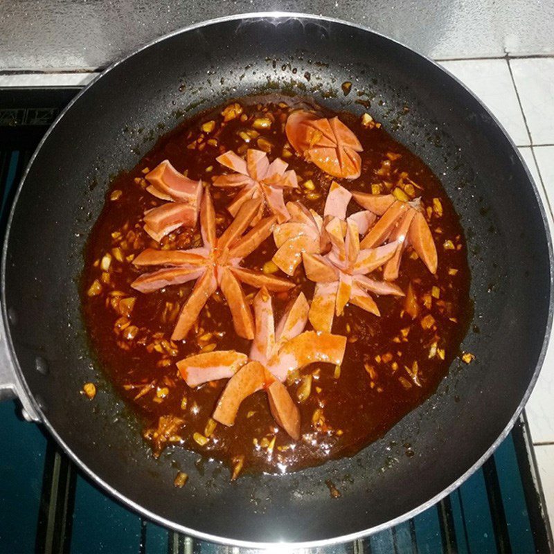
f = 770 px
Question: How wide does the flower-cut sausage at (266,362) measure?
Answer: 0.080 m

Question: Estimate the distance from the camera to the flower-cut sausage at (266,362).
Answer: 0.388 m

